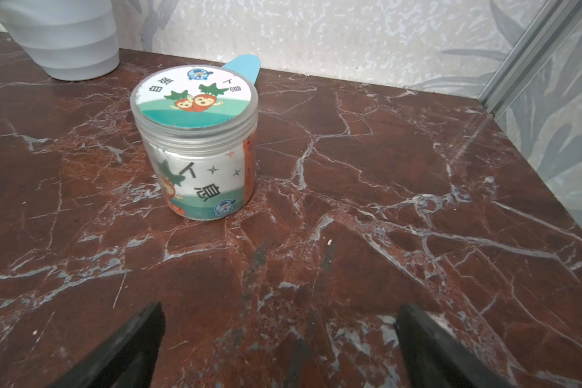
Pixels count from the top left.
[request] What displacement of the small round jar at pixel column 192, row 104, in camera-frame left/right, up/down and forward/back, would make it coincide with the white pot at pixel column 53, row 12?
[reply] left 18.4 cm / up 12.2 cm / forward 10.1 cm
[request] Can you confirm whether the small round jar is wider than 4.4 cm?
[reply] yes
